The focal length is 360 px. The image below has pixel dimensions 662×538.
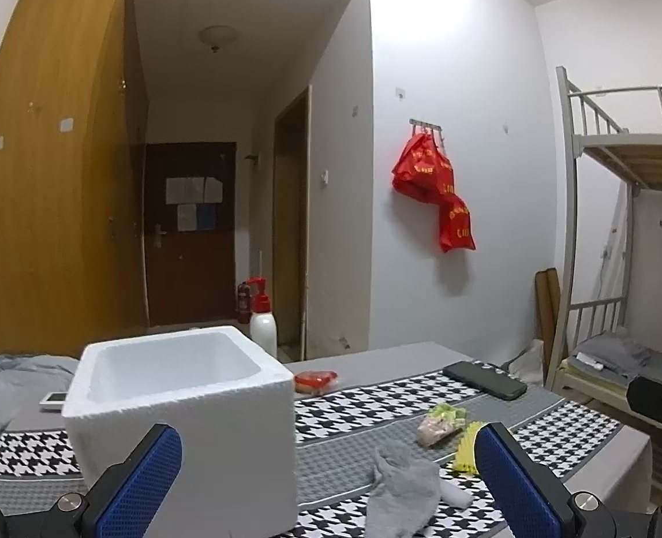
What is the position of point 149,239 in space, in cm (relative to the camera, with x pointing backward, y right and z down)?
(-355.0, -198.5, -38.3)

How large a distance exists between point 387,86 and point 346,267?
3.180 feet

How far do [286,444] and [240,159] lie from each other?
13.210 ft

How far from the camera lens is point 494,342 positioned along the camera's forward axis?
2.070 meters

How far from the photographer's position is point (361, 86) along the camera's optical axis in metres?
1.658

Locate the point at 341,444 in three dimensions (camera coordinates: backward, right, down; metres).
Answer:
(-0.422, 0.014, 0.226)

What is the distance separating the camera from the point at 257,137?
360.2 cm

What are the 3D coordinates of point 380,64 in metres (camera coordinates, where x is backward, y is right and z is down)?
(-1.550, 0.243, -1.025)

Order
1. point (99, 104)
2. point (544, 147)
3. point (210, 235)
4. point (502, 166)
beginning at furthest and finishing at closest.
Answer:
point (210, 235) → point (544, 147) → point (502, 166) → point (99, 104)

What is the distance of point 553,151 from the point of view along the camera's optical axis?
2192mm

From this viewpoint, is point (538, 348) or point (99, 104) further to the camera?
point (538, 348)

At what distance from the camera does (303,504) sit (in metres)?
0.303

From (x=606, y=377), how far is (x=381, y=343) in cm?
110.6

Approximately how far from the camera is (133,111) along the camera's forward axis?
2.366 meters

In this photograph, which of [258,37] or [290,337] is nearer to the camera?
[258,37]

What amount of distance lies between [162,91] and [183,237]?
1.679 m

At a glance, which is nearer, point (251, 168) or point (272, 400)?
point (272, 400)

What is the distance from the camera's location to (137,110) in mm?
2562

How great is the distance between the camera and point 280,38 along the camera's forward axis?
234.0cm

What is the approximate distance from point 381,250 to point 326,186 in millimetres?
638

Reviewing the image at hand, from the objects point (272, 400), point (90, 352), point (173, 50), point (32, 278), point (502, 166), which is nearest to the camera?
point (272, 400)

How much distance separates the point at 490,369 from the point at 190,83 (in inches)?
146.02

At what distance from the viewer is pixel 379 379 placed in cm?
63.4
